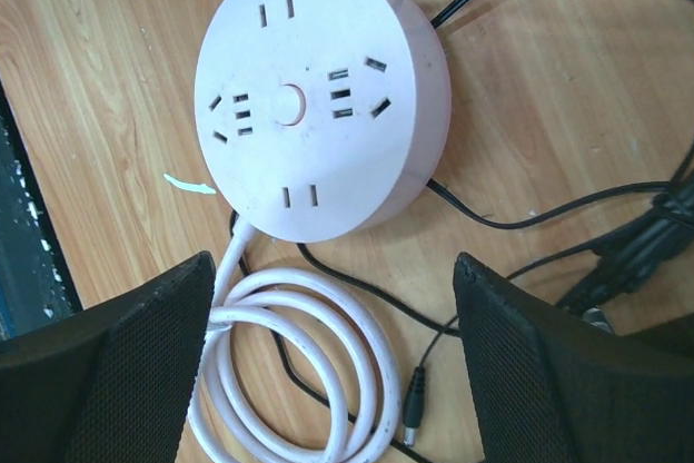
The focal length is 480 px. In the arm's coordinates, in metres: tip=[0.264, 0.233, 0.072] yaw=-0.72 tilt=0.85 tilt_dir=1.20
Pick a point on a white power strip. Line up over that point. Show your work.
White power strip: pixel (323, 89)
Where the gripper would land: (388, 237)
Gap right in the picture ≈ -0.011 m
Gap up in the picture ≈ 0.056 m
Picture right, in the arm's axes = (cos(yaw), sin(yaw)) = (cos(-0.72), sin(-0.72)) = (0.752, -0.659)
Picture up, in the arm's axes = (-sin(yaw), cos(yaw)) = (0.659, 0.752)
Move = gap right × picture right + gap up × picture up = -0.011 × (0.752, -0.659) + 0.056 × (0.659, 0.752) = (0.029, 0.049) m
New position = tip + move = (0.264, 0.233) + (0.029, 0.049) = (0.293, 0.282) m
Length of the move = √(0.029² + 0.049²) = 0.057 m
Already lined up (within 0.02 m)? 0.057 ≥ 0.02, so no
